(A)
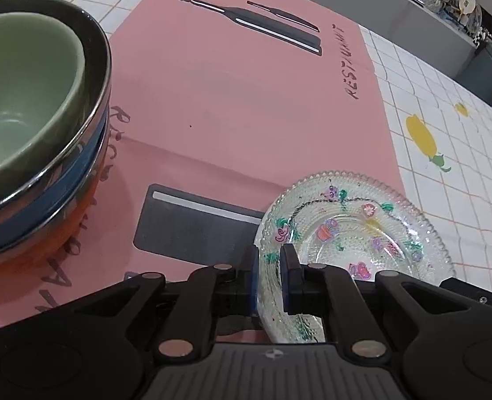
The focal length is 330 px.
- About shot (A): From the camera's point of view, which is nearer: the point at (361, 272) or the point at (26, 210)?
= point at (26, 210)
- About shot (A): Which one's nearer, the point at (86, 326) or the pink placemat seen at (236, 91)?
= point at (86, 326)
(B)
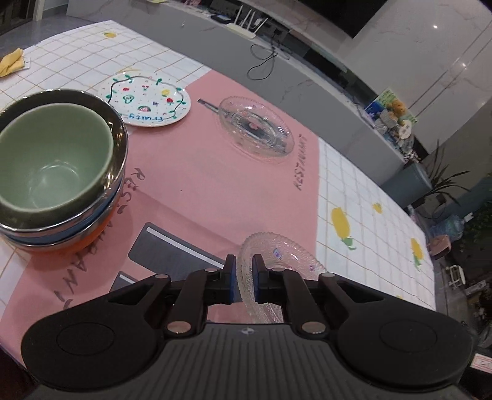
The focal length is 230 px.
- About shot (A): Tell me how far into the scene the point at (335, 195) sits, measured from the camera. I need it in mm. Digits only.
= 214
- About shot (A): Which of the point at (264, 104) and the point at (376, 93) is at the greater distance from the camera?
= point at (376, 93)
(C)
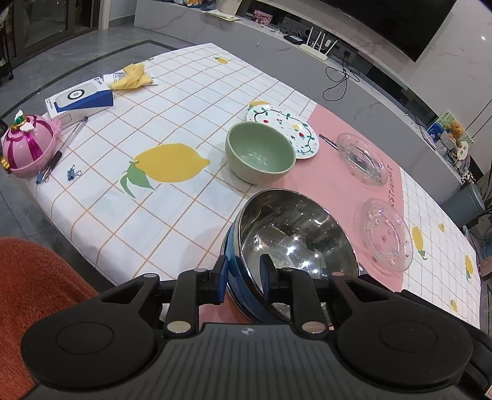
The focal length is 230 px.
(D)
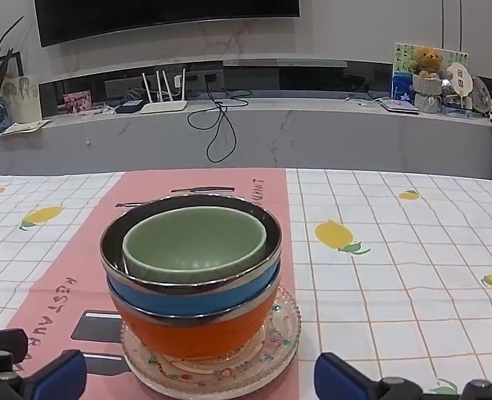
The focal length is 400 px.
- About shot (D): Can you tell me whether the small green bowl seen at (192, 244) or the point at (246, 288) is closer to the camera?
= point at (246, 288)
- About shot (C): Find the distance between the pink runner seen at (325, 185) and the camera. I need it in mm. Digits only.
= 375
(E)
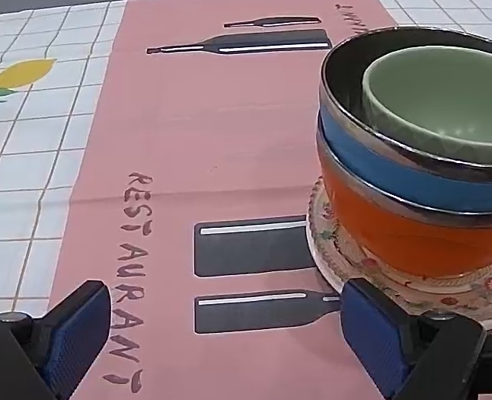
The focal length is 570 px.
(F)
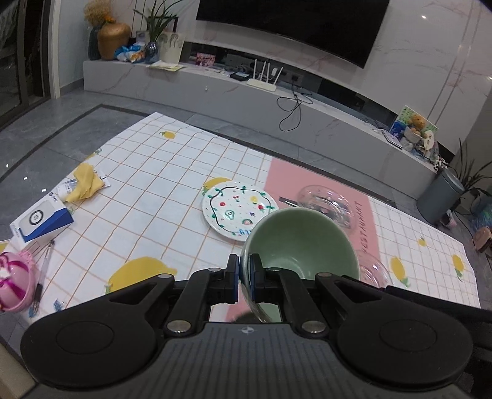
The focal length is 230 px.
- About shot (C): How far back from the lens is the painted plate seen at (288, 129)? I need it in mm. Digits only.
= 418
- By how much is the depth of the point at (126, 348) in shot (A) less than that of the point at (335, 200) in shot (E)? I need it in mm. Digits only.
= 198
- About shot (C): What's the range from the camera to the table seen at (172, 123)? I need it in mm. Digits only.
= 337
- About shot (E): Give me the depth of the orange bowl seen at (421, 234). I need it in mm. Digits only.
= 232
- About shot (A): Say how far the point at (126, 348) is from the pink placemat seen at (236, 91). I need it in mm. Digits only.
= 237
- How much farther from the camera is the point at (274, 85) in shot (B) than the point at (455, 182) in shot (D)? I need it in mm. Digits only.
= 636
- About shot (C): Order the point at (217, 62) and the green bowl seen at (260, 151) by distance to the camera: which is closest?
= green bowl seen at (260, 151)
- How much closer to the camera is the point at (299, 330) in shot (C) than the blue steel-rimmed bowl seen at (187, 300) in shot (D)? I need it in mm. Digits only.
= 168
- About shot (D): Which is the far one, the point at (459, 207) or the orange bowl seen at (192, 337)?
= point at (459, 207)
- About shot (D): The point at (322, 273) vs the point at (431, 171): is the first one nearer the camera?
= Yes
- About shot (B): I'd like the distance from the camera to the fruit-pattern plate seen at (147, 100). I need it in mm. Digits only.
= 290
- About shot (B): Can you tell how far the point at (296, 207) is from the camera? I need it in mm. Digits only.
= 331
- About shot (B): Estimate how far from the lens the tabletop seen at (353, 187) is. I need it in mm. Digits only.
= 463
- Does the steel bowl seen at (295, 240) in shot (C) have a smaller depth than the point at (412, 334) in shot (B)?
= No
